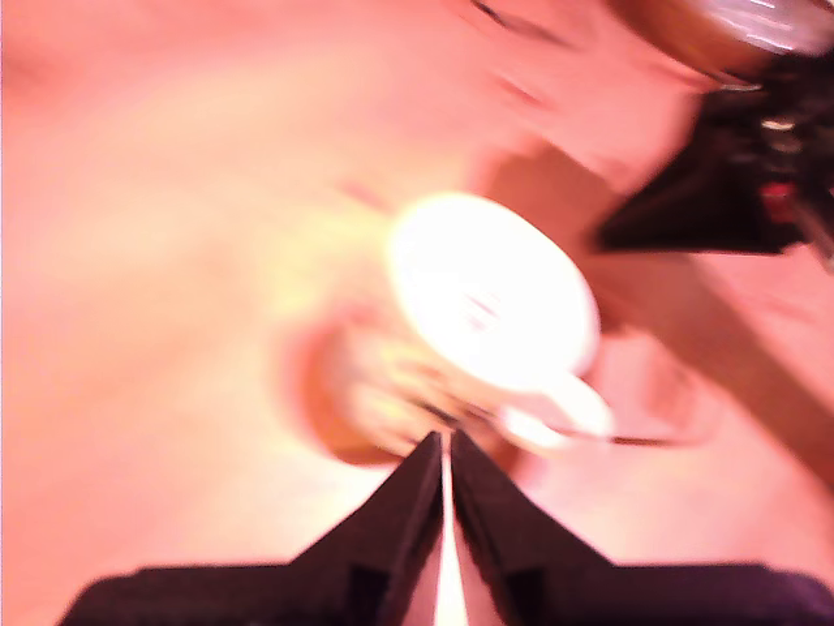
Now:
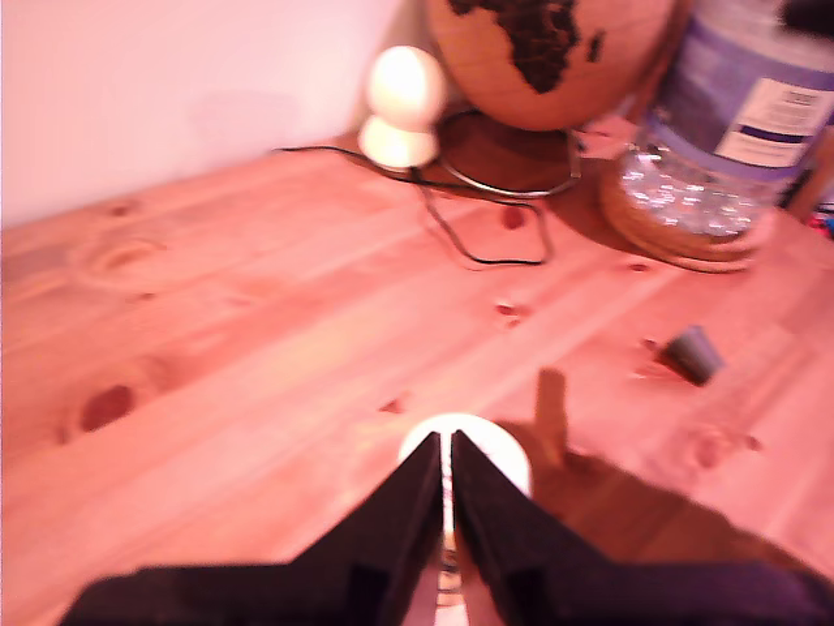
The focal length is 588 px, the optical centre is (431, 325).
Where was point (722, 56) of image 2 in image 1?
out of view
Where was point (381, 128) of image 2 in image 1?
out of view
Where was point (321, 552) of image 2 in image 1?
on the gripper
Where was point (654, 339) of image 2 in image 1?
hidden
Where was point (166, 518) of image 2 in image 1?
[18, 300]
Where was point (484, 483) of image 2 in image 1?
on the gripper
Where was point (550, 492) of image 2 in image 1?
hidden
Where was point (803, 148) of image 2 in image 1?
out of view
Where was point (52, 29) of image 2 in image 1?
out of view
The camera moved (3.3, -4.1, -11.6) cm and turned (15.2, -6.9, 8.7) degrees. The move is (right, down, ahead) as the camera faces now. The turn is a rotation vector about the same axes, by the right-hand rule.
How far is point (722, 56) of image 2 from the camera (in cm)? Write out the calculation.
In image 1: out of view, so can't triangulate
Depth ~ 47.3 cm
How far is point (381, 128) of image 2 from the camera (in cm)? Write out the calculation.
In image 1: out of view, so can't triangulate
Depth ~ 60.0 cm
